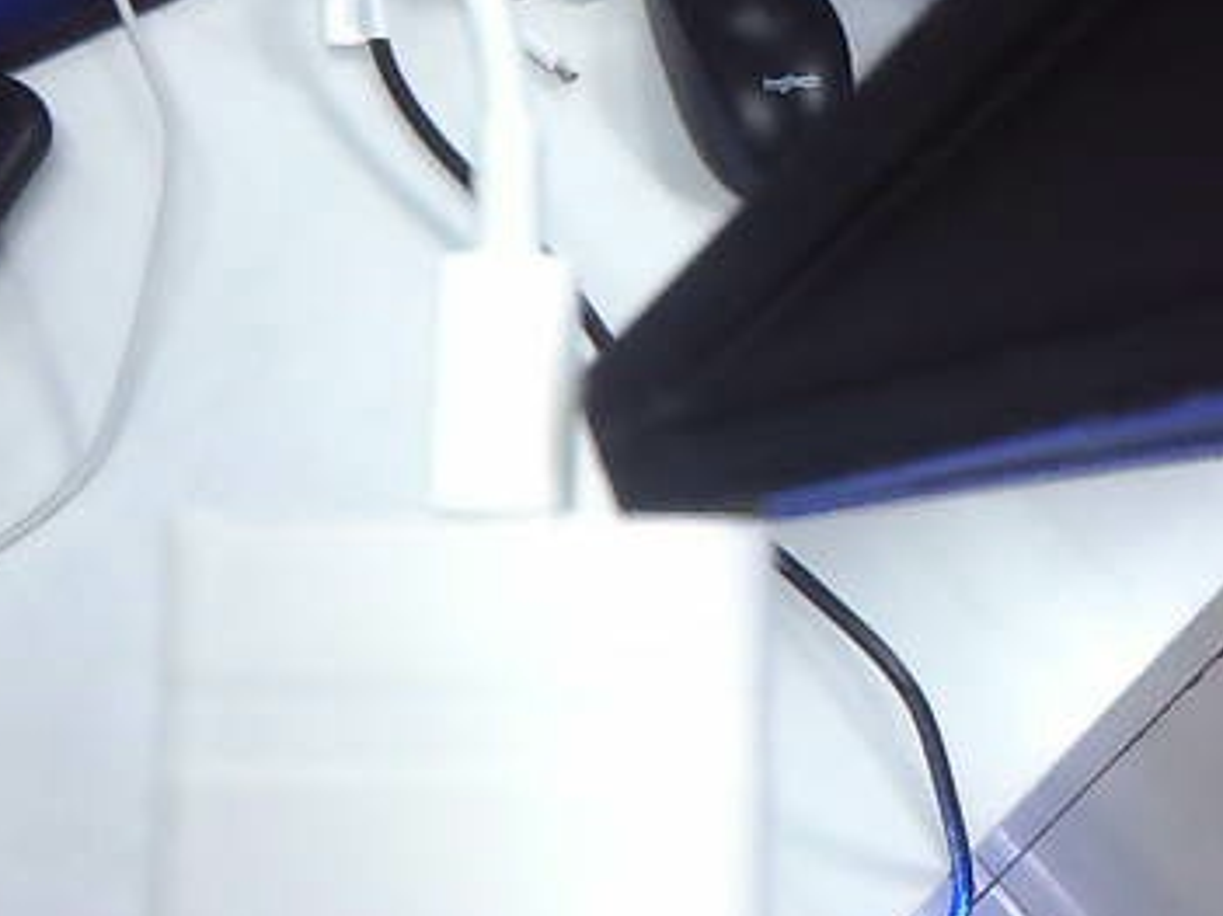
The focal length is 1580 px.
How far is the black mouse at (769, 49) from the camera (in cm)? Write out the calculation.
Physical size ≈ 5.9 cm
Edges: (673, 83), (837, 25)
Size in the image = √((837 − 673)² + (83 − 25)²) = 174 px
Depth = focal length × physical size ÷ size in the image = 1580 × 5.9 ÷ 174 = 53.6 cm
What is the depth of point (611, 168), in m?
0.524
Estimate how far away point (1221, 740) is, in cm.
139.9
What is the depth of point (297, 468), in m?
0.449
